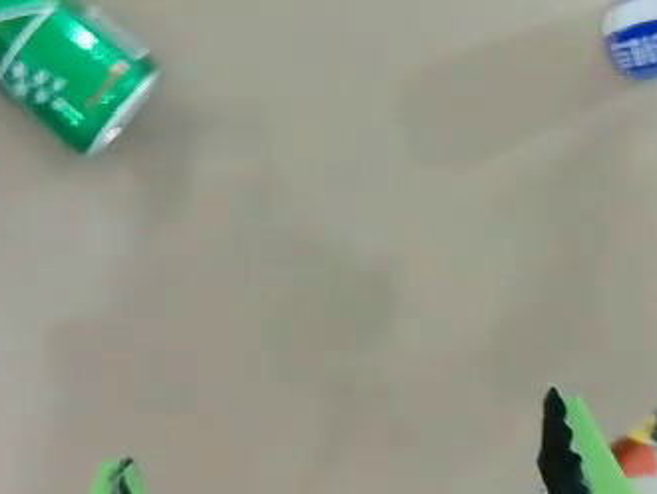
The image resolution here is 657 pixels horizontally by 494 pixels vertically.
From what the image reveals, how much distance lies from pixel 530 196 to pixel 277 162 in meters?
0.139

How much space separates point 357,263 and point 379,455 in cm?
10.1

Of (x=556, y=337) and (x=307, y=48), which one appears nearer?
(x=307, y=48)

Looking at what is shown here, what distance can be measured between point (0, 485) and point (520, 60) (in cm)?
34.4

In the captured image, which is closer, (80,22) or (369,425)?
(80,22)

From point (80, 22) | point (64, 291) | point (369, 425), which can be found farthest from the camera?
point (369, 425)

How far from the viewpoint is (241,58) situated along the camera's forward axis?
32.9 centimetres

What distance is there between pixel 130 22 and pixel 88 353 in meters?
0.155

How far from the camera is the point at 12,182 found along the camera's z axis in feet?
0.997

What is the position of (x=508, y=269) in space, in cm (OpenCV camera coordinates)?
(9.6, 1.2, 37.6)

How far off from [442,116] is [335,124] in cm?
5.7

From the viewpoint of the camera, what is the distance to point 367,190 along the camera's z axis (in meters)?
0.351

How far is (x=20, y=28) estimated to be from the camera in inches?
9.92

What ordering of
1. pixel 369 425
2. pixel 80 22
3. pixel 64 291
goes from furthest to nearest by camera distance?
1. pixel 369 425
2. pixel 64 291
3. pixel 80 22

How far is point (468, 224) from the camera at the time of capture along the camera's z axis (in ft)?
1.206

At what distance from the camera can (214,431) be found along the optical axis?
33.9cm

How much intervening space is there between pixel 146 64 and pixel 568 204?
23.7 cm

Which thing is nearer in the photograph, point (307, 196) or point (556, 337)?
point (307, 196)

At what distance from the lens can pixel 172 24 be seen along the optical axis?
0.318 m

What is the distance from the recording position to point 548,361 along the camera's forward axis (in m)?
0.388

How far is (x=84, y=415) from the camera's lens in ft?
1.054

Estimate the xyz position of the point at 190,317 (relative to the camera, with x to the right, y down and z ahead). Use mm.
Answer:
(-64, 33, 332)

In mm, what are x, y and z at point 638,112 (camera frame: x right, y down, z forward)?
(183, -78, 394)
